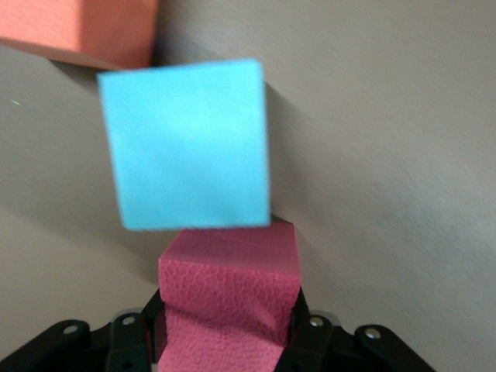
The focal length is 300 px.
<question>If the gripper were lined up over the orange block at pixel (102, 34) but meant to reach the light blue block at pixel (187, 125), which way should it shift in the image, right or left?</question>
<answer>Right</answer>
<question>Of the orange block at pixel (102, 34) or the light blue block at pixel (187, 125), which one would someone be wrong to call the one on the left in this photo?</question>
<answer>The light blue block</answer>
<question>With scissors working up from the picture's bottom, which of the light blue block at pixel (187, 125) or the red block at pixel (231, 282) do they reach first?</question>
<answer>The red block</answer>
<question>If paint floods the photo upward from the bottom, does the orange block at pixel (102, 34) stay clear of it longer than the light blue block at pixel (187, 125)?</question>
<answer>Yes</answer>
